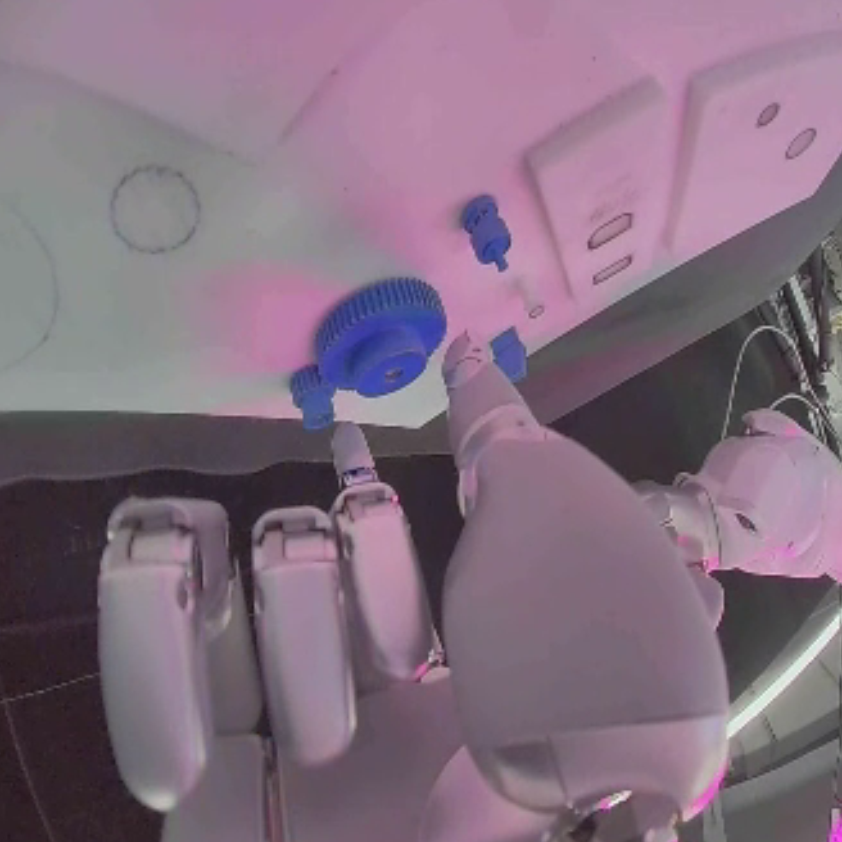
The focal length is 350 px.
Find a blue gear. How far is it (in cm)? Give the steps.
Pixel: (383, 335)
Endpoints: (321, 369), (443, 308)
Span in the image = √((443 - 321)² + (369 - 308)²) = 136 px
Real span ≈ 5.6 cm
Distance = focal length × real span / span in the image = 350 × 5.6 / 136 = 14.4 cm
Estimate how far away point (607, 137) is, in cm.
8.9
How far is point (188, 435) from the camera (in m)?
0.155
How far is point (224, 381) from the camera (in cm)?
13.3
